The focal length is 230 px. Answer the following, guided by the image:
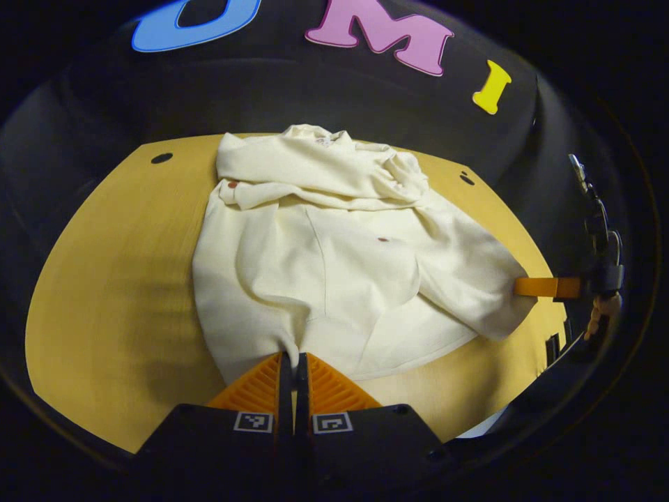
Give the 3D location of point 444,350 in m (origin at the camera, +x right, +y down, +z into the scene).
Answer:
(0.124, 0.117, 0.196)

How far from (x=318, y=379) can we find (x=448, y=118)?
0.709 m

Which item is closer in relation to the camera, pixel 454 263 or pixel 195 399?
pixel 195 399

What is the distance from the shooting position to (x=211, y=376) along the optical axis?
0.138 m

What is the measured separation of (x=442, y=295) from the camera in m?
0.227

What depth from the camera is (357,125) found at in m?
0.492

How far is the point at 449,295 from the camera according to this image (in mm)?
228

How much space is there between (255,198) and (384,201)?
0.188 metres

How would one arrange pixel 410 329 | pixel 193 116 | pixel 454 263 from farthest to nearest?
1. pixel 193 116
2. pixel 454 263
3. pixel 410 329

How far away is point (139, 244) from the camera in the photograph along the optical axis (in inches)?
8.05

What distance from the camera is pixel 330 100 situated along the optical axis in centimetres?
40.9

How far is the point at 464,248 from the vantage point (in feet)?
0.960

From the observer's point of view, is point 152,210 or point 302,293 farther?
point 152,210

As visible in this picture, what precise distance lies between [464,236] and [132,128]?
0.759 meters

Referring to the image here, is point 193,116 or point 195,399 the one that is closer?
point 195,399

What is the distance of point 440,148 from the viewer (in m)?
0.581

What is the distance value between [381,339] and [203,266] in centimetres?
19.4

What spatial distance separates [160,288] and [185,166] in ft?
0.976

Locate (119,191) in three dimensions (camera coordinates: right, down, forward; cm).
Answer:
(-39.7, -13.7, 25.8)

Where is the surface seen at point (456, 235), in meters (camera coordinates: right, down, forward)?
(0.189, -0.028, 0.307)

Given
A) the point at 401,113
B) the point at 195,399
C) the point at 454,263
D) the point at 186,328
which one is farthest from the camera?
the point at 401,113

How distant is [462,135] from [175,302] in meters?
0.824

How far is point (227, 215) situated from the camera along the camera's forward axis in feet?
0.838
